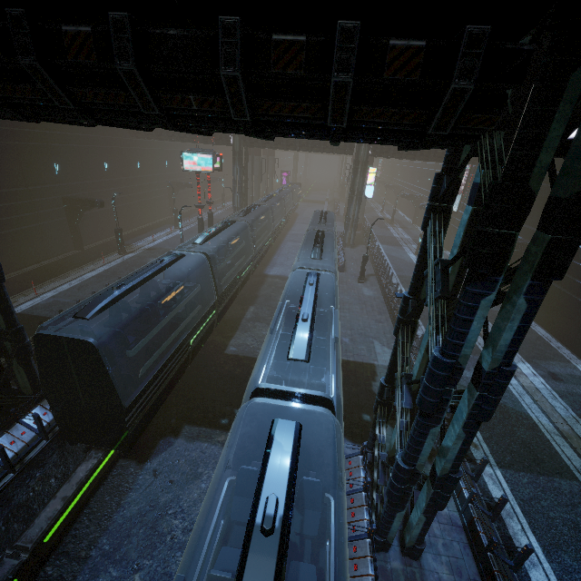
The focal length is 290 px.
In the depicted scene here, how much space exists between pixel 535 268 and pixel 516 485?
10.0m

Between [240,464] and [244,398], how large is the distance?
6752 mm

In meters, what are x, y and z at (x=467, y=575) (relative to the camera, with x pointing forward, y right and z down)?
(7.79, 4.76, 7.63)

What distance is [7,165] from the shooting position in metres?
21.3

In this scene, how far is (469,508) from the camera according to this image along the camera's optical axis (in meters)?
8.64

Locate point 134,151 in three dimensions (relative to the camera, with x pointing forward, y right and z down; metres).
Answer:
(34.34, -18.41, -16.47)

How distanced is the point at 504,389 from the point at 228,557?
5.65 m

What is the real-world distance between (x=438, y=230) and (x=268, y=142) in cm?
2925

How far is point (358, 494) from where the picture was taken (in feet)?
29.0

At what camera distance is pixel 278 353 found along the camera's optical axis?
9.52 m

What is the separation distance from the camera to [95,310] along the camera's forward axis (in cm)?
905

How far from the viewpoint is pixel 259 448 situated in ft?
23.4

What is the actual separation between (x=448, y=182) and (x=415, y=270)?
219cm

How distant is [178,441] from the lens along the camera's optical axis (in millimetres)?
11859

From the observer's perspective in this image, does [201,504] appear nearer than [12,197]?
Yes

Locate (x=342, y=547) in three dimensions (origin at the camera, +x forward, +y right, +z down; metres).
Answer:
(7.92, 1.42, 7.01)

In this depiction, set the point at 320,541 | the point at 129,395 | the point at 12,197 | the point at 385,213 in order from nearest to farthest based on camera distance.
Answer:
the point at 320,541, the point at 129,395, the point at 12,197, the point at 385,213

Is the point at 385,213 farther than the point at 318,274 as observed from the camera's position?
Yes

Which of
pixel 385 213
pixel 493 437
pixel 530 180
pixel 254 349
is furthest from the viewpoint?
pixel 385 213

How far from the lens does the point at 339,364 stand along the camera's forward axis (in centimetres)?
1530

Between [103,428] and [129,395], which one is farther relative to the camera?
[129,395]

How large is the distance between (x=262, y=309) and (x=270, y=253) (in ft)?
44.1

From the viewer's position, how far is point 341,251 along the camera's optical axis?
31.3m
